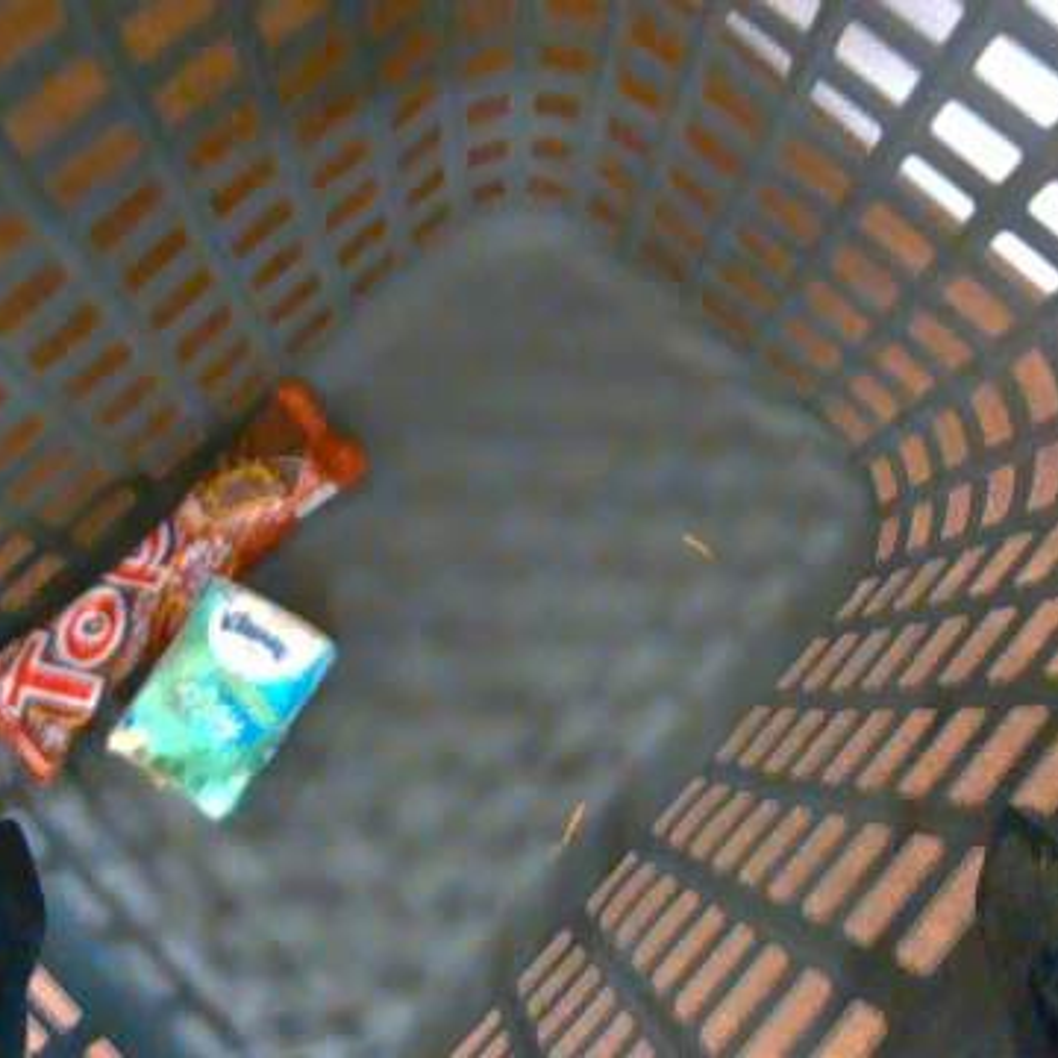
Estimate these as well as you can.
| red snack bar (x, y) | column 163, row 601 |
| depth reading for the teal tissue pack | 347mm |
